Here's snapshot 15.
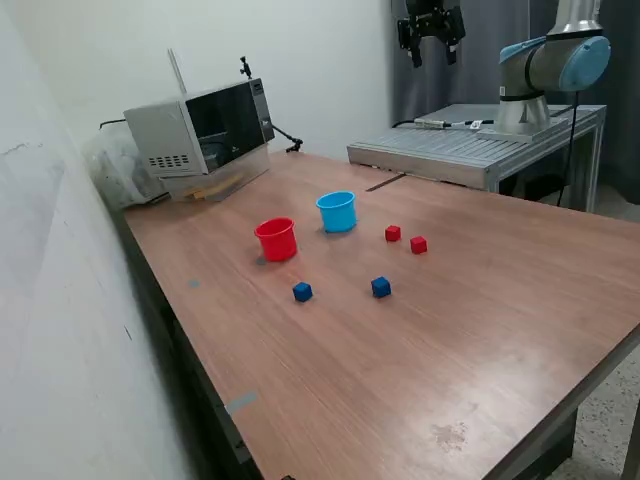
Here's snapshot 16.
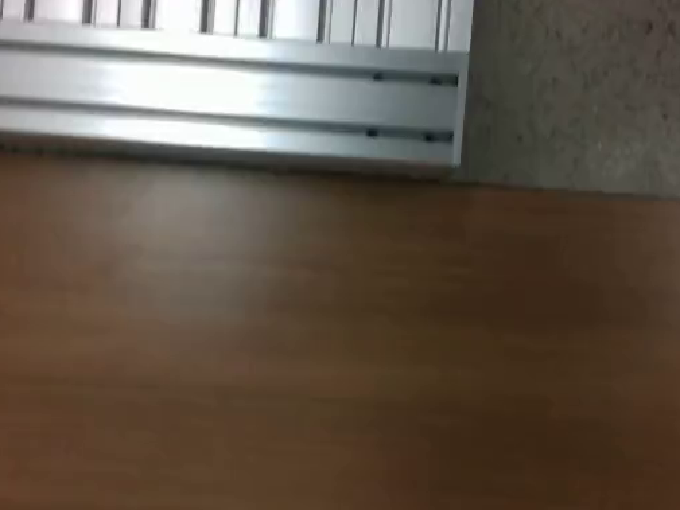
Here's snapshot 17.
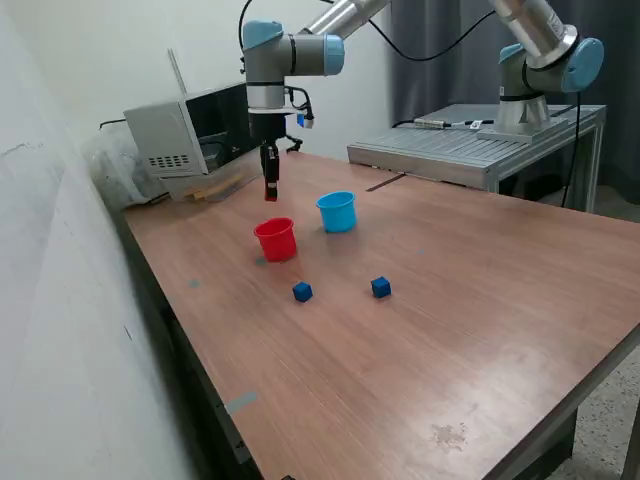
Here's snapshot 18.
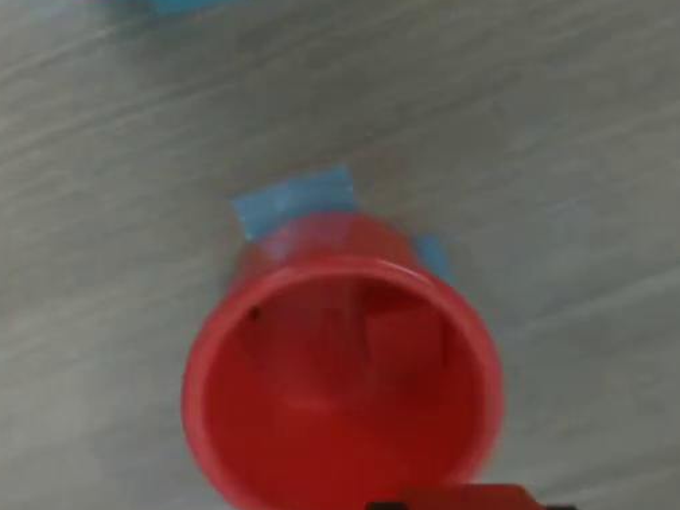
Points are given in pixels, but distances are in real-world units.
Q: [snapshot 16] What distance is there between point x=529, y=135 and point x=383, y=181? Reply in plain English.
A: I get 79.5cm.
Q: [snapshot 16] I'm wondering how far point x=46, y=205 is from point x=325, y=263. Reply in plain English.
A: I'd say 16.6cm.
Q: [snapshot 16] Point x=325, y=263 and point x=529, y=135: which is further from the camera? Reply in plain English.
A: Point x=529, y=135.
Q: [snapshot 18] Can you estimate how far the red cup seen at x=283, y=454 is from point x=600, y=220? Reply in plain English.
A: About 14.3cm apart.
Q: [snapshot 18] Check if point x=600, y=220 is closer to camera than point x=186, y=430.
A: No
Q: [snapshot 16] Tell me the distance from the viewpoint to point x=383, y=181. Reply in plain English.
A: Roughly 48.0cm from the viewpoint.
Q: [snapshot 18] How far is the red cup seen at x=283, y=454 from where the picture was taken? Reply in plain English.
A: Depth: 27.9cm.
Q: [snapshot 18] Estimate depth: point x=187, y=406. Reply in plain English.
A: Maybe 23.8cm.
